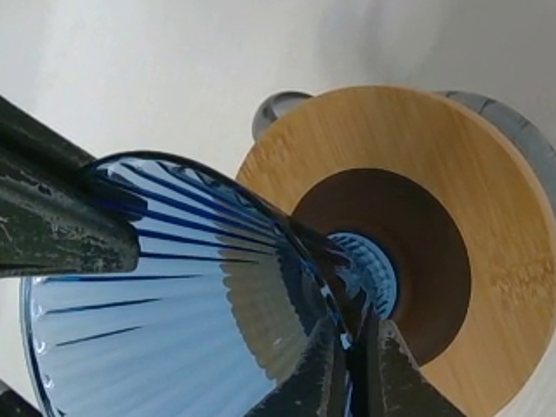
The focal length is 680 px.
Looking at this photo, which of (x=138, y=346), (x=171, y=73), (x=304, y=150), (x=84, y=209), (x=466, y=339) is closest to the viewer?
(x=84, y=209)

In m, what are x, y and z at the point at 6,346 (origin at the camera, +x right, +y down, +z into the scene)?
(-0.197, 0.102, 0.515)

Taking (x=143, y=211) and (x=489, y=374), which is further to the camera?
(x=489, y=374)

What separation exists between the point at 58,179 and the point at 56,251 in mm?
20

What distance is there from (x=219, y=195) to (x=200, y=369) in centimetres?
5.3

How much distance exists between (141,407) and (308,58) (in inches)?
8.29

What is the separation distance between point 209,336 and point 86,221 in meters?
0.051

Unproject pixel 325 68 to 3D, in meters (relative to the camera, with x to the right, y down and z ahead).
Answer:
(0.024, -0.068, 0.340)

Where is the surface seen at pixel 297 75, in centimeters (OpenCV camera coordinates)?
(1.1, -6.7, 34.9)

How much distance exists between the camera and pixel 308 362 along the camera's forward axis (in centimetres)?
11.1

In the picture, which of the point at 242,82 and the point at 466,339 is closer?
the point at 466,339

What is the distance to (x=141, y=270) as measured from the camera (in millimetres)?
181

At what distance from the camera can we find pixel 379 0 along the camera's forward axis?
0.320 metres

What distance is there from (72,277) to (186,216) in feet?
0.115

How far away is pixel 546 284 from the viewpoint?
19.4cm

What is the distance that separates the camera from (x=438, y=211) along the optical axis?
0.680 ft

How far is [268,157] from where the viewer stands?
0.788ft

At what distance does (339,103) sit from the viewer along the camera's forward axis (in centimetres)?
22.4

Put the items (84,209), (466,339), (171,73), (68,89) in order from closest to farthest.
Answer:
(84,209) → (466,339) → (171,73) → (68,89)

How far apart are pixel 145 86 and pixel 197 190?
25.7 cm

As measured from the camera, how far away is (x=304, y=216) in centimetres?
23.2

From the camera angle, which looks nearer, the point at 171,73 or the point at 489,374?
the point at 489,374

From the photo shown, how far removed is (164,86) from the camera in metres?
0.398
